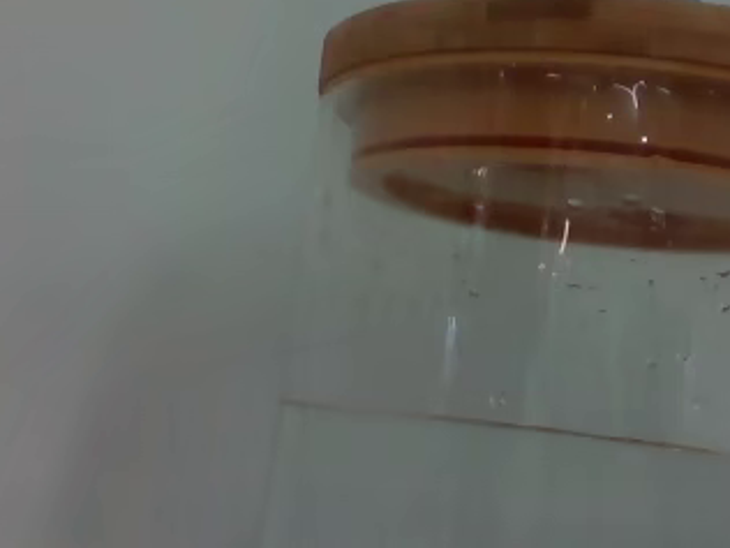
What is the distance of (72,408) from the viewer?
0.42 metres

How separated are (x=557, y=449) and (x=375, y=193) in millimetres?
79

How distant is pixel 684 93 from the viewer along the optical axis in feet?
0.92

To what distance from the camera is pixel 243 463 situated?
0.43 metres

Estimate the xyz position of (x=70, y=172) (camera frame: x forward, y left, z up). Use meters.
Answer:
(0.421, 0.087, 0.030)

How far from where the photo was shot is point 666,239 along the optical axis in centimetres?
32.1

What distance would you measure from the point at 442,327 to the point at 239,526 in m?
0.13

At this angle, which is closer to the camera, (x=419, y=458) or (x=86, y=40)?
(x=419, y=458)

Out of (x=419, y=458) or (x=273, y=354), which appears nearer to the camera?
(x=419, y=458)

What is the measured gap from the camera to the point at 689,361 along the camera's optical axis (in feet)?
1.08

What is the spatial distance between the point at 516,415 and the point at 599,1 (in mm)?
96

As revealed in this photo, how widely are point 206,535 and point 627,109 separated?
20.9 cm

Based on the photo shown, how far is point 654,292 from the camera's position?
32.4 centimetres

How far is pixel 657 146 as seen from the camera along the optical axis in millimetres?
285

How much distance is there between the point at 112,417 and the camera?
0.42m

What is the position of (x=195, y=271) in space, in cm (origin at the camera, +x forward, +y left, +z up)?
(43.0, 5.2, 0.1)

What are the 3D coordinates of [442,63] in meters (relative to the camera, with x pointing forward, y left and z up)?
(0.295, -0.016, 0.045)

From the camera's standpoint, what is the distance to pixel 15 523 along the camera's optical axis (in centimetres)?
41.3

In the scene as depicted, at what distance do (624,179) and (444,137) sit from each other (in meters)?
0.04

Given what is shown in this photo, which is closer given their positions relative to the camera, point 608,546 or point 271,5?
point 608,546

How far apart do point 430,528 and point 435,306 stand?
5.3 centimetres
